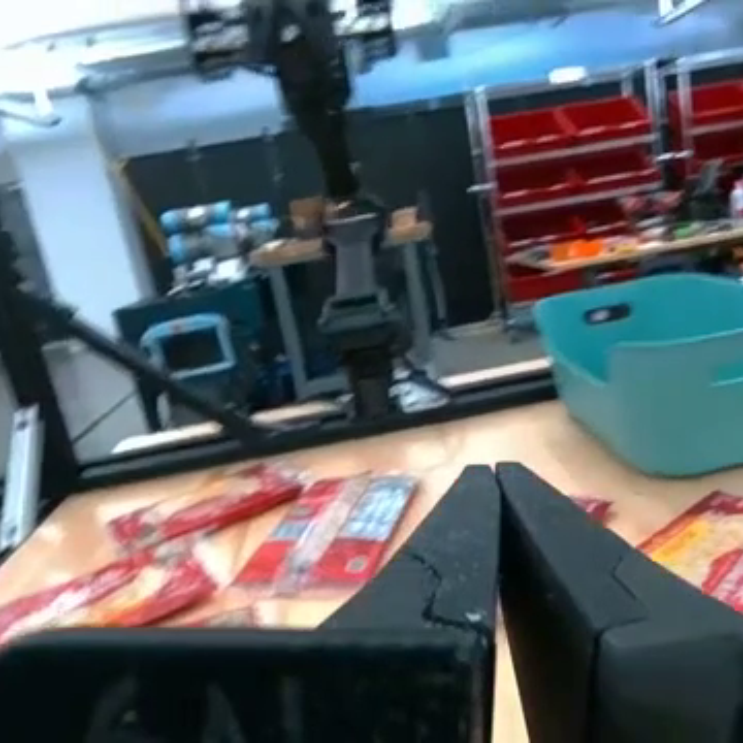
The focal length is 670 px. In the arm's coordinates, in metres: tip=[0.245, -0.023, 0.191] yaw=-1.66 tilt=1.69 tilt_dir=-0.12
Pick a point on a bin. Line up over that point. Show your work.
Bin: pixel (692, 370)
Where the gripper would land: below the image
Gap right in the image ≈ 0.175 m
Gap up in the image ≈ 0.380 m
Image right, in the arm's axes = (cos(yaw), sin(yaw)) = (cos(-1.66), sin(-1.66)) = (-0.089, -0.996)
Image up, in the arm's axes = (-sin(yaw), cos(yaw)) = (0.996, -0.089)
Move = gap right · image right + gap up · image up = 0.175 · (-0.089, -0.996) + 0.380 · (0.996, -0.089) = (0.363, -0.208) m
Goal = tip + move = (0.245, -0.023) + (0.363, -0.208) = (0.608, -0.231) m
Length of the move = √(0.363² + (-0.208)²) = 0.418 m
Lined up to begin with (within 0.02 m)? 0.418 ≥ 0.02, so no
